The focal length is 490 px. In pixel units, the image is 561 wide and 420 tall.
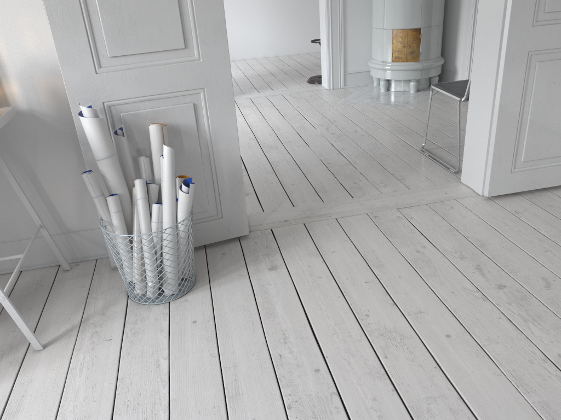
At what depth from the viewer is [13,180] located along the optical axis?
2069 mm

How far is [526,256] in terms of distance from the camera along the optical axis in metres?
2.13

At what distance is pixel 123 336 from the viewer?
183 centimetres

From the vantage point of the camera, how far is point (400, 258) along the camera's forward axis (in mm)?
2179

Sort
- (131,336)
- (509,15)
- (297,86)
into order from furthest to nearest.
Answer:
1. (297,86)
2. (509,15)
3. (131,336)

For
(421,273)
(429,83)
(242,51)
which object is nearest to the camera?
(421,273)

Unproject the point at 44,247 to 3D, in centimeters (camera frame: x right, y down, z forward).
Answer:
(-112, 19, 230)

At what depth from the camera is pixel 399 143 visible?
3.60m

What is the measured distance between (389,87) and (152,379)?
13.9 ft

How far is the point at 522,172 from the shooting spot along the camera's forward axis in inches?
103

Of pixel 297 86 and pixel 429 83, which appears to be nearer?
pixel 429 83

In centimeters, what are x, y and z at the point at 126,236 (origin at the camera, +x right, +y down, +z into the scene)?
(-57, 11, 181)

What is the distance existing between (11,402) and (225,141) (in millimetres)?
1285

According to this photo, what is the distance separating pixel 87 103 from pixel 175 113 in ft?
1.14

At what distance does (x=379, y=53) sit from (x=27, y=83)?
12.3ft

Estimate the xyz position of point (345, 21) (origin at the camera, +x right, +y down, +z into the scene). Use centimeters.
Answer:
(69, -198, 513)

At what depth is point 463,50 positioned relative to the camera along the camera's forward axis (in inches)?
189

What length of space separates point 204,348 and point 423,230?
124 cm

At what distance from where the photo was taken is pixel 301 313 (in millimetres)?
1882

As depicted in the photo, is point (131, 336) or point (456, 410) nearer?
point (456, 410)

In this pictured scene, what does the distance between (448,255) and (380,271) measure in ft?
1.11

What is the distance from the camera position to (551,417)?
1377 mm

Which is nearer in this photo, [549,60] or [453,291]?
[453,291]
